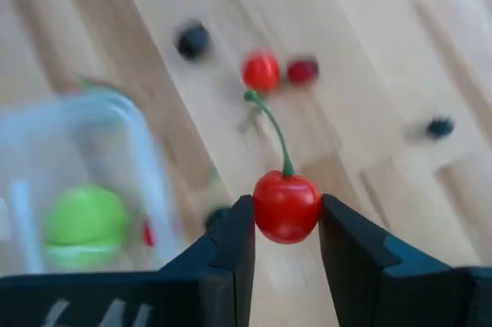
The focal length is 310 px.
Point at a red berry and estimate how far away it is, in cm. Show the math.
Location: (303, 71)
Edge pixels: (287, 72), (318, 72)
Span in pixels = 318 − 287 = 31 px
Actual span ≈ 2.1 cm
Distance = focal length × actual span / span in pixels = 310 × 2.1 / 31 = 21.0 cm
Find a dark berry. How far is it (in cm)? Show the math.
Location: (192, 41)
Edge pixels: (180, 53), (206, 30)
Span in pixels = √((206 − 180)² + (53 − 30)²) = 35 px
Actual span ≈ 2.5 cm
Distance = focal length × actual span / span in pixels = 310 × 2.5 / 35 = 22.1 cm
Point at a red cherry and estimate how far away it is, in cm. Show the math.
Location: (262, 69)
Edge pixels: (261, 52), (261, 90)
Span in pixels = 90 − 52 = 38 px
Actual span ≈ 2.5 cm
Distance = focal length × actual span / span in pixels = 310 × 2.5 / 38 = 20.4 cm
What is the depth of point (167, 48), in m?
0.230
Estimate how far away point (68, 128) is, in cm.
23.3
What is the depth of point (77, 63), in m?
0.234
